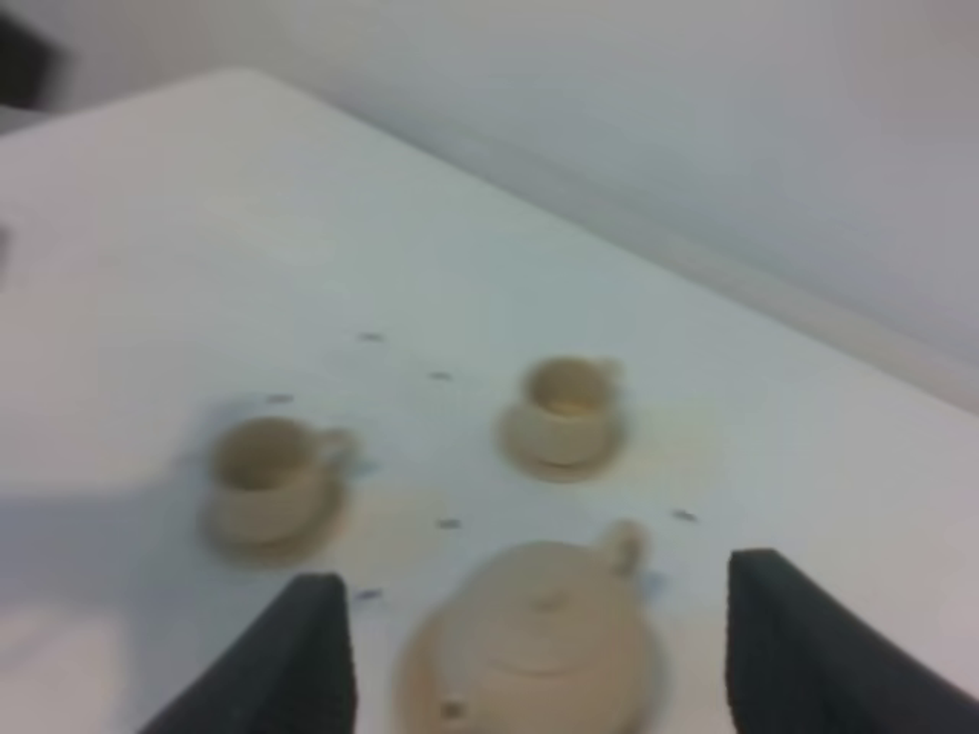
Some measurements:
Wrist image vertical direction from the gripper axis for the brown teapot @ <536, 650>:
Down
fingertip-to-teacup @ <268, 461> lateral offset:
5 inches left
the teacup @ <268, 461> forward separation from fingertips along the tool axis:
13 inches
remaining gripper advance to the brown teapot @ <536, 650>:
7 inches
